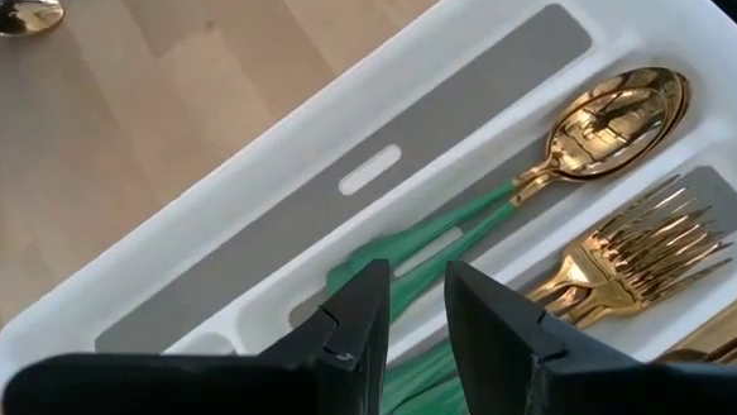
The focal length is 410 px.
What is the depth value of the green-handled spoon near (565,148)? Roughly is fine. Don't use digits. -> Twenty centimetres
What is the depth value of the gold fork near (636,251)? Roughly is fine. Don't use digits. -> Nineteen centimetres
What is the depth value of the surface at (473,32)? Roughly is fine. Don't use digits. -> Twenty-two centimetres
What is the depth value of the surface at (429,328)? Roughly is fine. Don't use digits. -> Twenty-one centimetres
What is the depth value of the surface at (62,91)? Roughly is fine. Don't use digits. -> Twenty-nine centimetres
